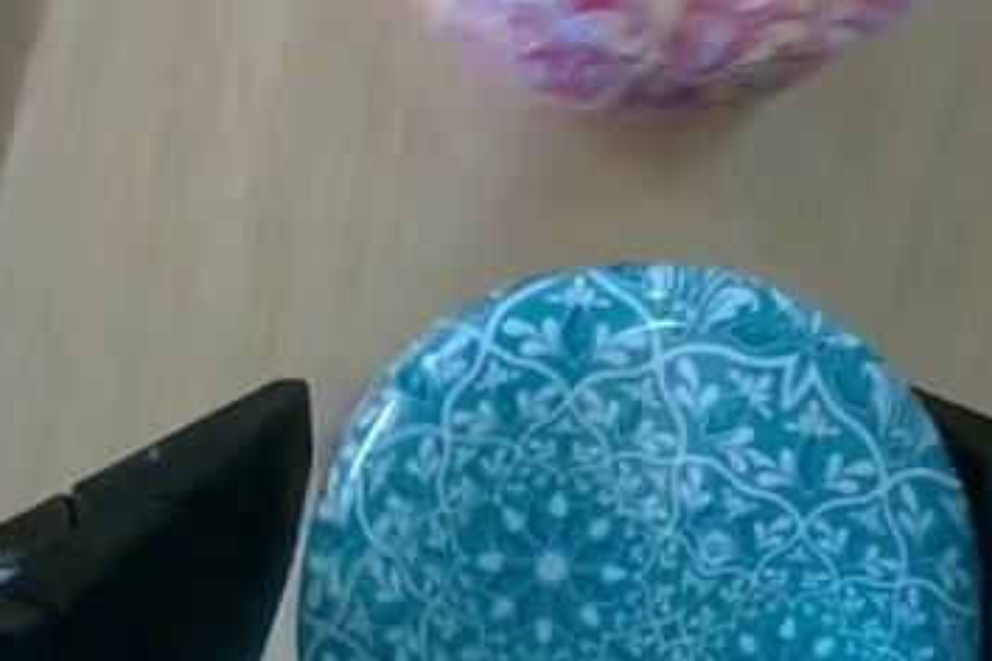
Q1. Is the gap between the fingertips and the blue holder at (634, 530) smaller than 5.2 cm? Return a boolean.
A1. True

